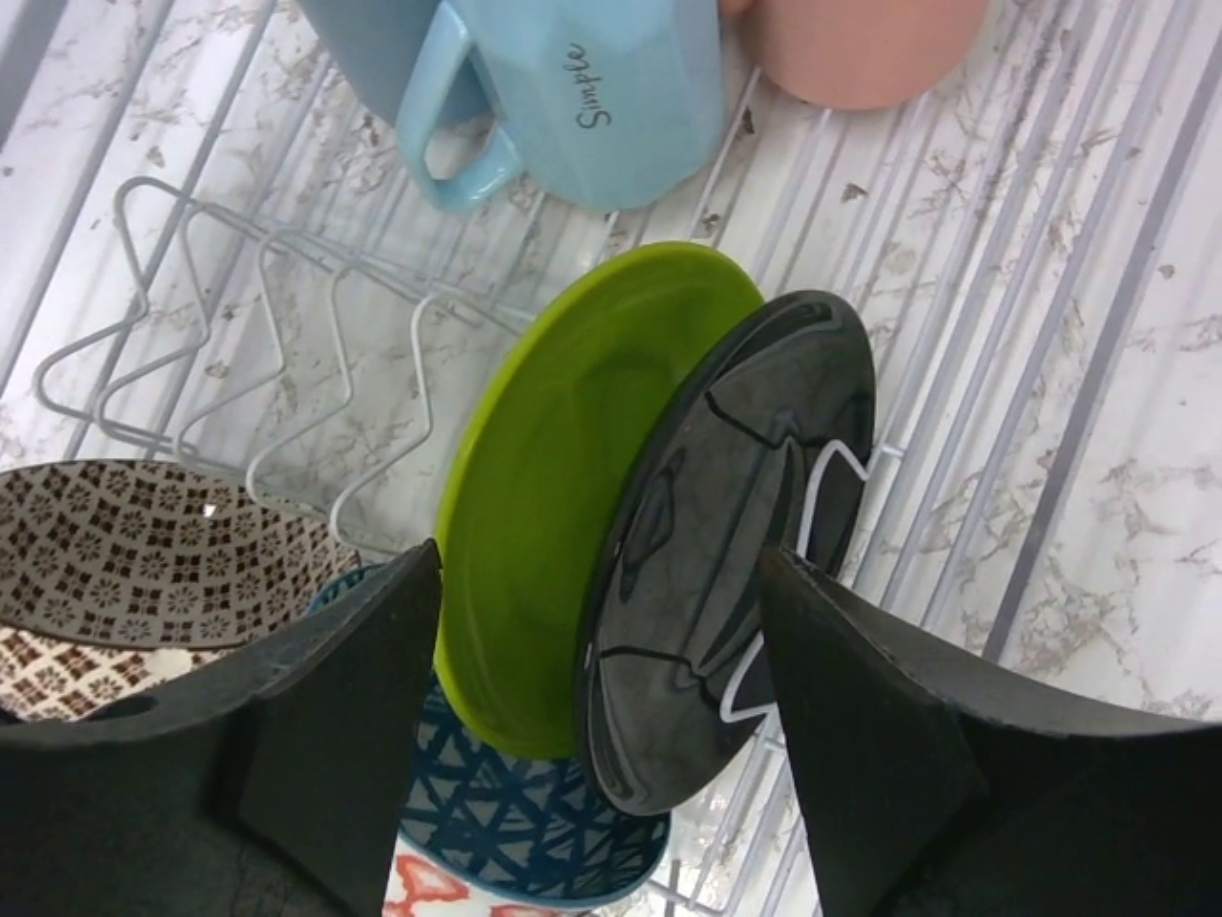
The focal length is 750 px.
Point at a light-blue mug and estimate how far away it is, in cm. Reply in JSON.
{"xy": [604, 90], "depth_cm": 21.2}
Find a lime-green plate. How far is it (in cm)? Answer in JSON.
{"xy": [566, 415], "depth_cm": 18.8}
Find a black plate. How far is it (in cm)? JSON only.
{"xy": [715, 488], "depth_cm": 18.2}
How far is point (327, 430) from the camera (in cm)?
31.0
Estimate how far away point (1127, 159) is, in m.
0.279
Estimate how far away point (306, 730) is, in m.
0.083
